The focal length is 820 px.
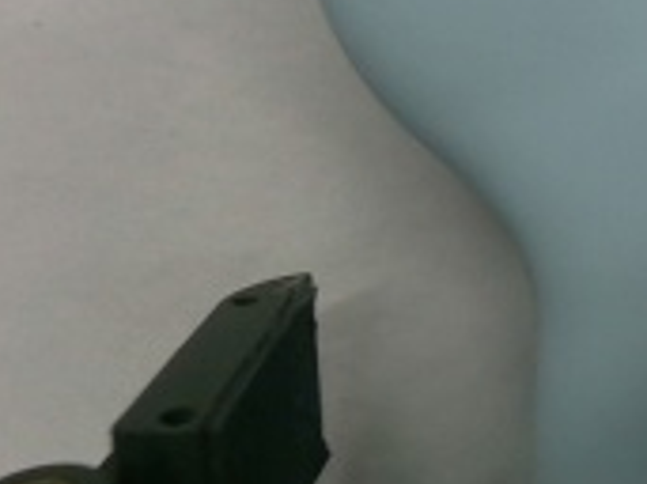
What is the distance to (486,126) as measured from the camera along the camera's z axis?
7.5 centimetres

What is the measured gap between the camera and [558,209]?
0.243 feet

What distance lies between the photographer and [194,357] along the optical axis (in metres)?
0.075

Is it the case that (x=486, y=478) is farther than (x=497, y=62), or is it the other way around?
(x=486, y=478)

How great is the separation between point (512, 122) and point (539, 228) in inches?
0.40

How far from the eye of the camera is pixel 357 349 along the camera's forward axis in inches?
4.51

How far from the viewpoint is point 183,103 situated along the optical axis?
4.85 inches

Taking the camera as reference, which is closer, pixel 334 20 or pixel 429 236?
pixel 334 20

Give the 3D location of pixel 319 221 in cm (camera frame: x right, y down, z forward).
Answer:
(0.0, -0.3, 11.7)

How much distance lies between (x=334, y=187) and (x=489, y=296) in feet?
0.087

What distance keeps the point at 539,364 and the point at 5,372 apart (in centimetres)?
8.0

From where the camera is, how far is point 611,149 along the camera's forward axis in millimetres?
72

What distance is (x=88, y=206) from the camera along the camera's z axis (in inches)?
4.92

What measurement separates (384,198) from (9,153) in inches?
2.13

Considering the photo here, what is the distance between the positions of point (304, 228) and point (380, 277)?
0.50 inches

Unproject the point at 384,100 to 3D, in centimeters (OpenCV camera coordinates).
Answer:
(0.6, -1.4, 8.0)

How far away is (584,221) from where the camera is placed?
7.3 cm

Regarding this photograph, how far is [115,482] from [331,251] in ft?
0.183

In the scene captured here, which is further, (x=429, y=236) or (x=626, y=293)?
(x=429, y=236)

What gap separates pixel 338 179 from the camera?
0.385ft

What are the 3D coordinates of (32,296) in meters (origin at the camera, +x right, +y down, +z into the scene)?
(-0.040, 0.008, 0.126)
